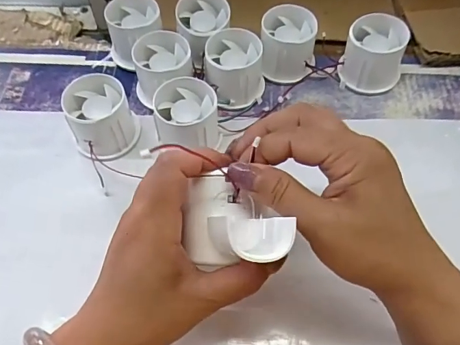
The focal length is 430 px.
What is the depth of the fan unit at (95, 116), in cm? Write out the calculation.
Edge pixels: (83, 75), (117, 157)
True span ~ 7.6 cm
Span in pixels = sqrt((117 - 83)**2 + (157 - 75)**2) = 89 px
Depth = focal length * true span / span in pixels = 430 * 7.6 / 89 = 36.7 cm
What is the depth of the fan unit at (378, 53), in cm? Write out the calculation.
Edge pixels: (384, 13), (361, 93)
True span ~ 7.8 cm
Span in pixels = sqrt((384 - 361)**2 + (93 - 13)**2) = 83 px
Depth = focal length * true span / span in pixels = 430 * 7.8 / 83 = 40.4 cm
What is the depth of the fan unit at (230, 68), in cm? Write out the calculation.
Edge pixels: (234, 27), (234, 109)
True span ~ 7.5 cm
Span in pixels = 109 - 27 = 82 px
Depth = focal length * true span / span in pixels = 430 * 7.5 / 82 = 39.3 cm
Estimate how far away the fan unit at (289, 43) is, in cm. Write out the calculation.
Edge pixels: (288, 3), (288, 83)
True span ~ 7.7 cm
Span in pixels = 83 - 3 = 80 px
Depth = focal length * true span / span in pixels = 430 * 7.7 / 80 = 41.4 cm
